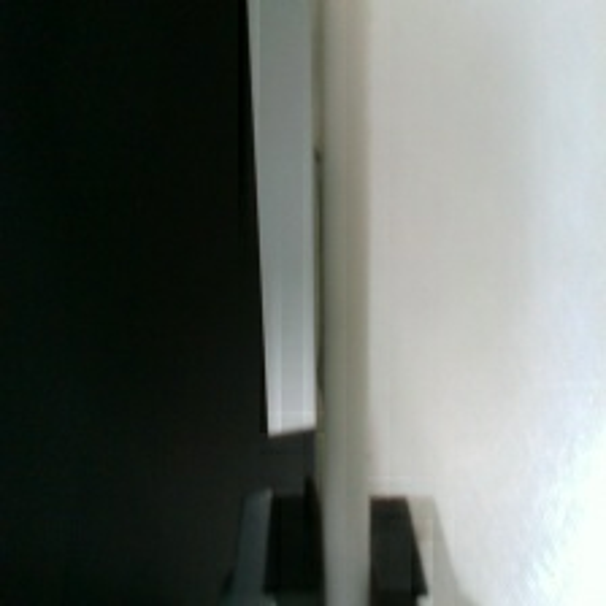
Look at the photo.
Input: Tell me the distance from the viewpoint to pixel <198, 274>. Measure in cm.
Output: 15.1 centimeters
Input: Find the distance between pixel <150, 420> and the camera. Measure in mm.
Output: 156 millimeters
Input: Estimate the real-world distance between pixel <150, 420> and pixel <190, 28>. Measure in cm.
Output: 7.9 centimeters
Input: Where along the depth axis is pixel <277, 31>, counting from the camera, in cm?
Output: 14.4 centimeters
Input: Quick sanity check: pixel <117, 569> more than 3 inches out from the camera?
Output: Yes
